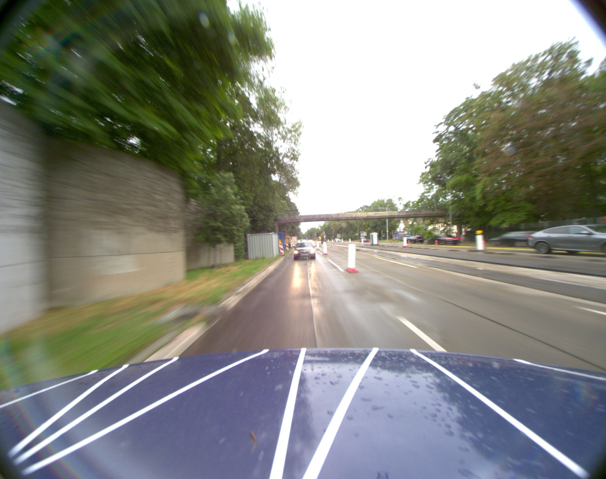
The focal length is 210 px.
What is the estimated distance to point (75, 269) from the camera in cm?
551

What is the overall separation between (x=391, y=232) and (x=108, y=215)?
7472cm

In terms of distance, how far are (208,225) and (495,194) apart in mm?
28863

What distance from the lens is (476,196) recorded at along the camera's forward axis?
28.0 meters

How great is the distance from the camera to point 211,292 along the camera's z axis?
6862 millimetres

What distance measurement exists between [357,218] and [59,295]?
34.6 meters

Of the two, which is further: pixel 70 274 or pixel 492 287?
pixel 492 287

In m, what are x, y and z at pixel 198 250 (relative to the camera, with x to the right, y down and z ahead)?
(-6.63, 0.53, 13.29)

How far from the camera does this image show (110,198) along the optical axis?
5.95 meters

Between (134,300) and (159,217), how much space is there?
2.71 m

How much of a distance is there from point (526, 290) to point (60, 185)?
1326 centimetres

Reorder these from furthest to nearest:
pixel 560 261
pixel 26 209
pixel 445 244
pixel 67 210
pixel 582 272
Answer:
pixel 445 244, pixel 560 261, pixel 582 272, pixel 67 210, pixel 26 209

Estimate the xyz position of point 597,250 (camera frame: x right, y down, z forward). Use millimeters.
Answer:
(14373, 406, 10411)

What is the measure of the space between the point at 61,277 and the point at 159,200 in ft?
10.3

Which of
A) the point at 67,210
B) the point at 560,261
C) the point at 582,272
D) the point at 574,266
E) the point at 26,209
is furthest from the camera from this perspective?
the point at 560,261

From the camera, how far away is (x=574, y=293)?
19.6 feet

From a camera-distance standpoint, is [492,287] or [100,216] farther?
[492,287]

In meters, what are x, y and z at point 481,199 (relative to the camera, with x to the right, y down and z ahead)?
(23.28, -5.50, 27.95)

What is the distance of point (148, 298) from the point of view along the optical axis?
6588 mm

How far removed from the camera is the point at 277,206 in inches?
988

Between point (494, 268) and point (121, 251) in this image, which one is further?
point (494, 268)

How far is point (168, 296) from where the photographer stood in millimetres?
6812

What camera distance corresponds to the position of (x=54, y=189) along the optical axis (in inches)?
208
